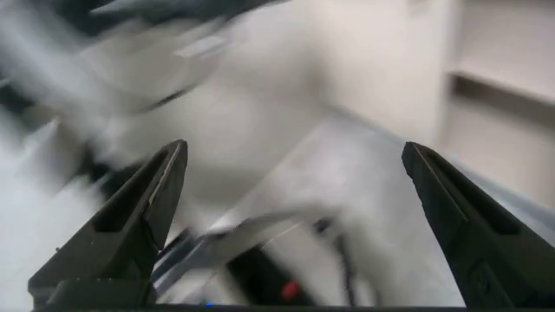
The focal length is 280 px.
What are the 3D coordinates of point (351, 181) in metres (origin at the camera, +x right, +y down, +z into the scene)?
(0.241, 0.086, 0.919)

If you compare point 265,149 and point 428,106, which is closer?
point 428,106

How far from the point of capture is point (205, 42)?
69.7cm

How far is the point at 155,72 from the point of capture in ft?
2.200

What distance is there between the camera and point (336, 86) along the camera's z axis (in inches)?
36.53

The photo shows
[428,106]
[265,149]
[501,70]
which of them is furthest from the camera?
[265,149]

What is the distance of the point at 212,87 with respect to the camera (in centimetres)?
76.9

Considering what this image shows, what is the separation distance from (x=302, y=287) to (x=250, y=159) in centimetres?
49.5

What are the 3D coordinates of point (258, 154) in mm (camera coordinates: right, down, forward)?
(-63, -1, 1009)

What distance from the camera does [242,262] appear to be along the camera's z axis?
0.664m

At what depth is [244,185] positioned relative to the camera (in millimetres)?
1049

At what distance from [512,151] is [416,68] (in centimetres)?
31.1

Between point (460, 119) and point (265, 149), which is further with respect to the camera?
point (265, 149)

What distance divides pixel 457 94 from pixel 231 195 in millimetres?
777

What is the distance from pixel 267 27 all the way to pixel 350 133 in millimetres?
467

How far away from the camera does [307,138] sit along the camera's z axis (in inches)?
42.44

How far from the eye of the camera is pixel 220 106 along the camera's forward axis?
81.5 centimetres

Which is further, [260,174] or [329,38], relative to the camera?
[260,174]

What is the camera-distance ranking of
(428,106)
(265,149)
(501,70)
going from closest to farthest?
1. (501,70)
2. (428,106)
3. (265,149)

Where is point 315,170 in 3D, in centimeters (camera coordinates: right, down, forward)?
(13.4, 5.3, 99.4)

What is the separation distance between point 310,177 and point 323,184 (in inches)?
2.21

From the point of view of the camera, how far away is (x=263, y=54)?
793 mm

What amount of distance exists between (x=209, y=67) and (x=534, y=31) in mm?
662
